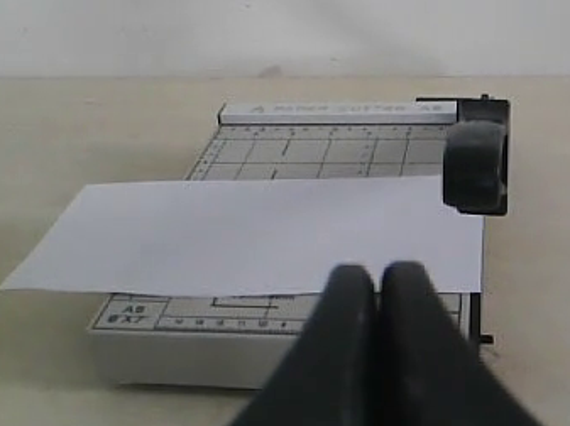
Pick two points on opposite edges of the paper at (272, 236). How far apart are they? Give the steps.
Real size ~ 24.0 cm
Edge pixels: (42, 241), (481, 233)
Size in the image = sqrt((481 - 42)**2 + (241 - 233)**2) = 439 px
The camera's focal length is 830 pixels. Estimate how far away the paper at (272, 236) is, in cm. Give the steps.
Distance = focal length * real size / size in the image = 830 * 24.0 / 439 = 45.4 cm
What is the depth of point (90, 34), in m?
0.751
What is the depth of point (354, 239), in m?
0.441
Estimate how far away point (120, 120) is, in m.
0.689
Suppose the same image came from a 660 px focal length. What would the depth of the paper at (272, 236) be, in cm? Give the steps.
Distance = focal length * real size / size in the image = 660 * 24.0 / 439 = 36.1 cm
